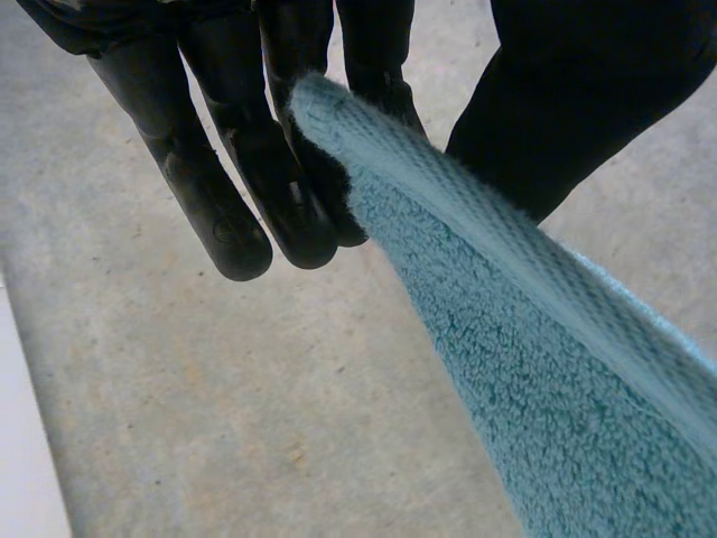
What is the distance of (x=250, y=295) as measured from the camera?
737mm

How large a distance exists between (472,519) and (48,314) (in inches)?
29.09

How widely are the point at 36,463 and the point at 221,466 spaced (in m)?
0.245

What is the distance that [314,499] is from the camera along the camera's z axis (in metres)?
0.634

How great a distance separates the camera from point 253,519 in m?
0.623

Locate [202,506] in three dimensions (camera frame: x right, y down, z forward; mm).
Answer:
(-226, 336, 628)

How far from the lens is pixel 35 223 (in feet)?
2.538

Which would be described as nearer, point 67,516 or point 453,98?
point 67,516

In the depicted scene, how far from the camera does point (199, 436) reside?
0.660 m

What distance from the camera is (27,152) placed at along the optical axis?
82.2cm

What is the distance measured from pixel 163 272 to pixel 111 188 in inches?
7.99

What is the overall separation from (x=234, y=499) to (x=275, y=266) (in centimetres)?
36.3

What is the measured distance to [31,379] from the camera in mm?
678

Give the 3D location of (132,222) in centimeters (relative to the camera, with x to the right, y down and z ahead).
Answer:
(-40.4, -9.0, 77.9)

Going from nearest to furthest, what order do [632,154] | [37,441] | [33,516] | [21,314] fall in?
[33,516], [37,441], [21,314], [632,154]

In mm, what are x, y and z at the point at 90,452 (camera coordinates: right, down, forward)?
(-401, 267, 648)

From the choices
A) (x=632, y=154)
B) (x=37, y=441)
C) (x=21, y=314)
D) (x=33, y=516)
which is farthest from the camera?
(x=632, y=154)

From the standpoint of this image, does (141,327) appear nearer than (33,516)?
No

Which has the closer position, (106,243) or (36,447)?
(36,447)

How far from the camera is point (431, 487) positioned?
644 mm

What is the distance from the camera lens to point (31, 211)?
78.1cm

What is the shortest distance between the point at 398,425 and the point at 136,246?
53.7cm

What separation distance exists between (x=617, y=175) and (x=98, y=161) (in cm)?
98.8
